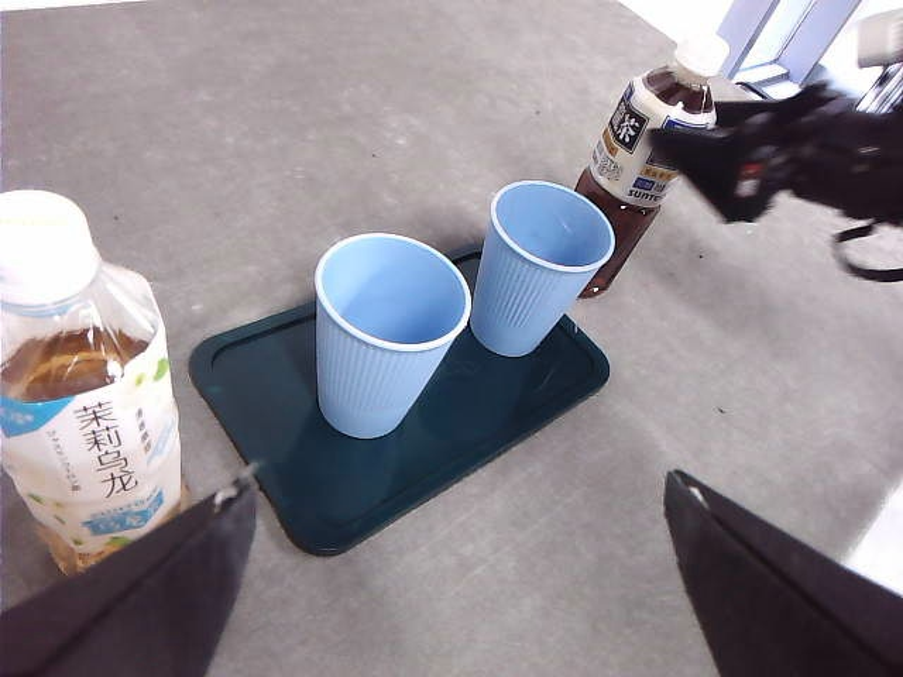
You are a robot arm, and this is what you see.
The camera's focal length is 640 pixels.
[request] In the tool frame, where vertically is the white cap @ (48,254) compared with the gripper's line of pointing?
[A] 0.031 m down
[B] 0.031 m up
[reply] [B]
[request] how far left-right is the blue cup @ (550,239) relative to the hand
[A] 0.062 m to the right
[B] 0.062 m to the left
[reply] [A]
[request] distance from fingertips to the bottle @ (625,179)?
[A] 2.433 m
[B] 1.312 m
[C] 0.707 m
[D] 0.381 m
[reply] [D]
[request] Distance of the tray @ (333,487) from the lens?
[A] 0.569 m
[B] 0.376 m
[C] 0.248 m
[reply] [B]
[request] Which way to the white cap @ (48,254) from the tool tip, left or right?
[A] right
[B] left
[reply] [B]
[request] Along the approach vector, what's the offset from the TCP to the white cap @ (48,254)?
[A] 0.069 m
[B] 0.119 m
[reply] [A]
